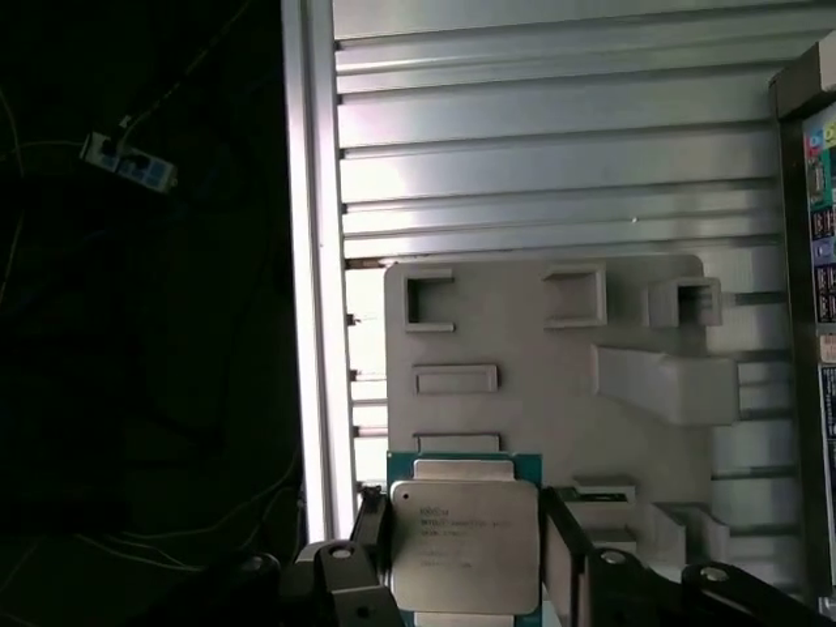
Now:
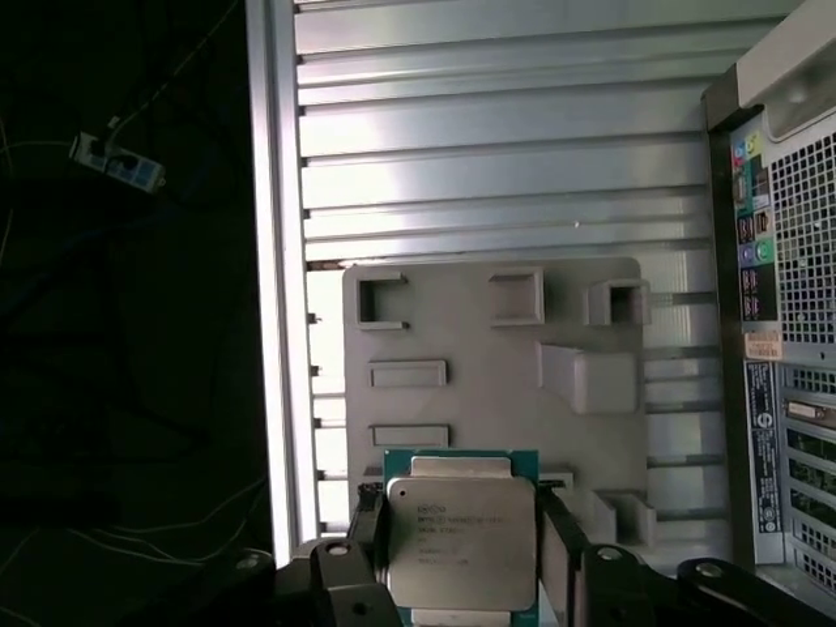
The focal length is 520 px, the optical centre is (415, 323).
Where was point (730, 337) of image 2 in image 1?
[806, 340]
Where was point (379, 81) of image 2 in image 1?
[422, 68]
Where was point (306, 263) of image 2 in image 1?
[344, 260]
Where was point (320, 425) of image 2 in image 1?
[359, 433]
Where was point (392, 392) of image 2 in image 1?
[438, 398]
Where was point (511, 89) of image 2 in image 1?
[563, 76]
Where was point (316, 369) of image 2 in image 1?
[355, 373]
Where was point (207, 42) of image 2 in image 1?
[219, 40]
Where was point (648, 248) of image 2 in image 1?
[710, 245]
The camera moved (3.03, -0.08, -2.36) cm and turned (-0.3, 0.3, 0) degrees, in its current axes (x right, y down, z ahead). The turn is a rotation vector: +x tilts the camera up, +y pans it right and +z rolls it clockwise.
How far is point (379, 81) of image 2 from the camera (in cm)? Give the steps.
Match in image 1: (422, 68)
Lens distortion: small
Corrected for the turn = (422, 68) rotated by (0.3, -0.3, 0) degrees = (419, 65)
Shift in x = 419 - 379 = 40 px
Pixels from centre = 419 - 415 = 4 px
Depth = (focal length · move right - pixels from centre · move ahead) / shift = (520 · 3.03 - 4 · (-2.36)) / 40 = (1575.6 - (-9.44)) / 40 = 1585.04 / 40 = 39.6 cm
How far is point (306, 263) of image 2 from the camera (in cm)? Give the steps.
Match in image 1: (344, 260)
Lens distortion: small
Corrected for the turn = (344, 260) rotated by (0.3, -0.3, 0) degrees = (341, 257)
Shift in x = 341 - 306 = 35 px
Pixels from centre = 341 - 415 = -74 px
Depth = (focal length · move right - pixels from centre · move ahead) / shift = (520 · 3.03 - (-74) · (-2.36)) / 35 = (1575.6 - 174.64) / 35 = 1400.96 / 35 = 40.0 cm
